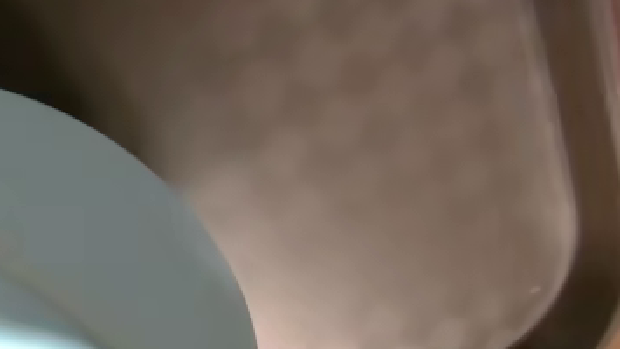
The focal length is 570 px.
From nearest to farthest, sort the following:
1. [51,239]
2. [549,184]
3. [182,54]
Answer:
1. [51,239]
2. [182,54]
3. [549,184]

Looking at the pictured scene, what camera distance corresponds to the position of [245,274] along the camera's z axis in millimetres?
149

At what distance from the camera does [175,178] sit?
136 millimetres

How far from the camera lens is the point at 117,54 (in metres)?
0.125

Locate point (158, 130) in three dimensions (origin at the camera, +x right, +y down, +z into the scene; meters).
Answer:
(-0.036, -0.011, 0.132)

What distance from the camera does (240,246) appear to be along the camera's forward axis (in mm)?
146

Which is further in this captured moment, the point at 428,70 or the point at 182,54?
the point at 428,70

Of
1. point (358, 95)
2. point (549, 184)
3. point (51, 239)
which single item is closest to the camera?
point (51, 239)

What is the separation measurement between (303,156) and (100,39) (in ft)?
0.191

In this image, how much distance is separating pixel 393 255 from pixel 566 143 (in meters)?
0.069

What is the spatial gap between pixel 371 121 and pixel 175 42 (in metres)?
0.057

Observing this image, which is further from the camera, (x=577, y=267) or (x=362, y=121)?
(x=577, y=267)

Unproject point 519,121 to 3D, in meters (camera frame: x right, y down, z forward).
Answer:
(0.064, -0.016, 0.181)

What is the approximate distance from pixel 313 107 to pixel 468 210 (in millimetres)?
63

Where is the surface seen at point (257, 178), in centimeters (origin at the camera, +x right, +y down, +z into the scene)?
(-1.4, 0.1, 14.6)

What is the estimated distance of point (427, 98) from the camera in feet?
0.540

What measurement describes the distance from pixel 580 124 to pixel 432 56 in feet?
0.192

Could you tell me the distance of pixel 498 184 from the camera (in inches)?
7.16

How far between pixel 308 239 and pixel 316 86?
0.041 meters

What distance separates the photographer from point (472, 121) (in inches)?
6.81

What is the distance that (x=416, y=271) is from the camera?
17.4cm

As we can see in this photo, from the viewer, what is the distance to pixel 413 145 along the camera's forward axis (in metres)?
0.165

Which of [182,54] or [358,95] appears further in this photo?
[358,95]
